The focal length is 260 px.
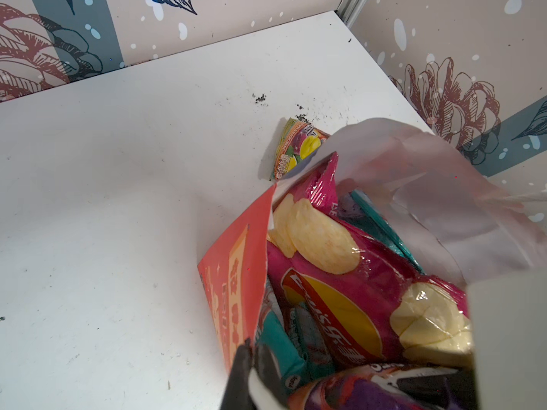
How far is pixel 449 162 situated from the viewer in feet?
0.607

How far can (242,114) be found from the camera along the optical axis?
0.460 metres

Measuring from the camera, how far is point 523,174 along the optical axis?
587 millimetres

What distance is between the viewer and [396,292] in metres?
0.180

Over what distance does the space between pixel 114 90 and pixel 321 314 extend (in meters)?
0.423

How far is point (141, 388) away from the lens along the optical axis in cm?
27.8

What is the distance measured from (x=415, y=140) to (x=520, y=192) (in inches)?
23.99

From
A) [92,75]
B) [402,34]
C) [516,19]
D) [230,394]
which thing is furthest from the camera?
[402,34]

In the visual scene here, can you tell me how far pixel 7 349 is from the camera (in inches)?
9.81

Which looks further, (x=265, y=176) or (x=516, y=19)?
(x=516, y=19)

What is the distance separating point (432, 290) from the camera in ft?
0.583

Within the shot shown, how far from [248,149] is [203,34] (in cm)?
23.9

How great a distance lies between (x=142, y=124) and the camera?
0.390m

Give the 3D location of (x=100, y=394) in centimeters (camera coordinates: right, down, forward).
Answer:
(-18.8, 19.2, 26.4)

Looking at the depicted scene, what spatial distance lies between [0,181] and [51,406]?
0.255m

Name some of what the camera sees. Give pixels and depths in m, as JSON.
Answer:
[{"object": "purple snack packet", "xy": [355, 403], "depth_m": 0.144}, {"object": "pink chip bag", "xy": [343, 286], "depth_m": 0.188}]

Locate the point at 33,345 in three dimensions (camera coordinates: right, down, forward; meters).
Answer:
(-0.260, 0.142, 0.258)

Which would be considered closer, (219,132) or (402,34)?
(219,132)
